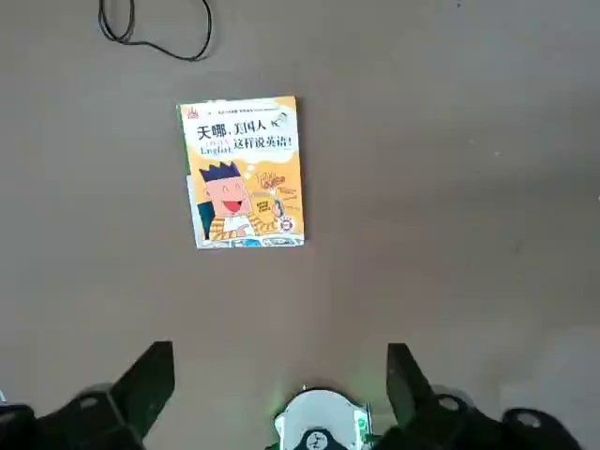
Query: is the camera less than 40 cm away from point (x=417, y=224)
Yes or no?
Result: No
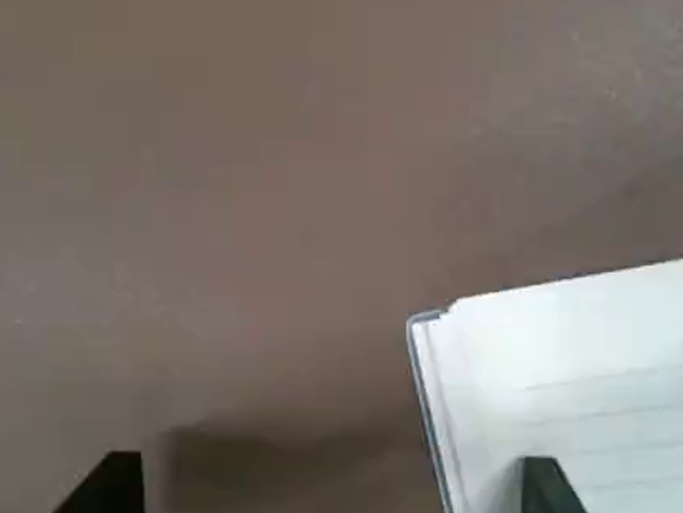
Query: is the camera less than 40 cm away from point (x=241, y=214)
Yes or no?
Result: Yes
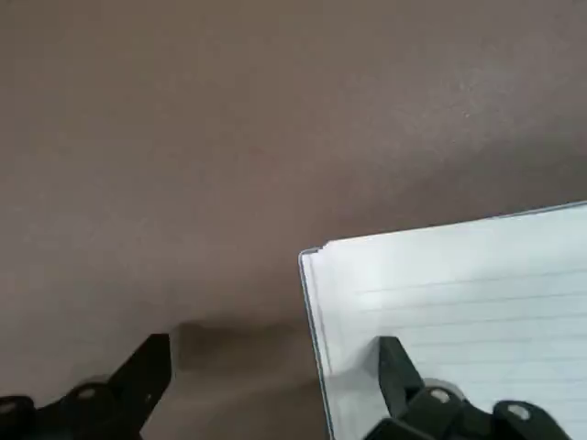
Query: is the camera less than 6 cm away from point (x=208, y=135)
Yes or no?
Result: No
